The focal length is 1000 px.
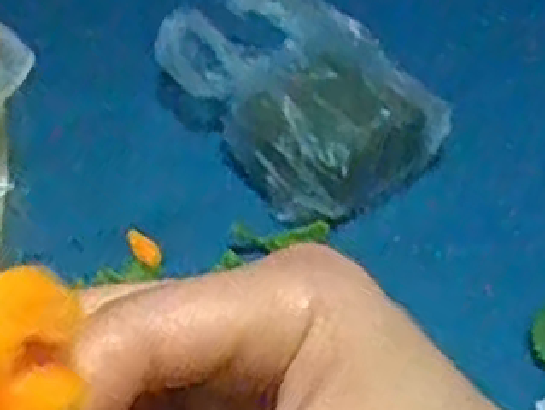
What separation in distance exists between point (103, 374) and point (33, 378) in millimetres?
38

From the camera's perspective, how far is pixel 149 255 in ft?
2.480

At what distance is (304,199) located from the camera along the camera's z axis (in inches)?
30.80

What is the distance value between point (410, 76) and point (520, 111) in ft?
0.351

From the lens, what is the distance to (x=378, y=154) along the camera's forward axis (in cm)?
75.9

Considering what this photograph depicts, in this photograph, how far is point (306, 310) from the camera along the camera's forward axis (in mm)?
192

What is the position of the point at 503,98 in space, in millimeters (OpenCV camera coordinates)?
(173, -80, 749)

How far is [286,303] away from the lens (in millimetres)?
191

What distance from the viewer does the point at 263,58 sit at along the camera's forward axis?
819 mm

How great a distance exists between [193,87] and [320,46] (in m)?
0.114

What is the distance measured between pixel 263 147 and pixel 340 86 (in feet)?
0.259

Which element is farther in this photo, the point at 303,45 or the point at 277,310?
the point at 303,45

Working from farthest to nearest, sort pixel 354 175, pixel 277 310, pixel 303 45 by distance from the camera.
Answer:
pixel 303 45 > pixel 354 175 > pixel 277 310

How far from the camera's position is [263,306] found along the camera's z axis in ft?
0.621

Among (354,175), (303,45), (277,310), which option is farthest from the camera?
(303,45)

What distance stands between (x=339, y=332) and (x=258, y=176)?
62.0 centimetres

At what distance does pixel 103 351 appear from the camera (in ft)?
0.577

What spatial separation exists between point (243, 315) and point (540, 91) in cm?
57.4

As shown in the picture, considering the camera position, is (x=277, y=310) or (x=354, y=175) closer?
(x=277, y=310)

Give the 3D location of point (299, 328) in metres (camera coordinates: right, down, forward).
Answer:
(0.005, 0.024, 0.189)

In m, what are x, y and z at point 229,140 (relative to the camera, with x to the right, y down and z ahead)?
(-0.036, -0.054, 0.839)

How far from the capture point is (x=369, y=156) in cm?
75.6
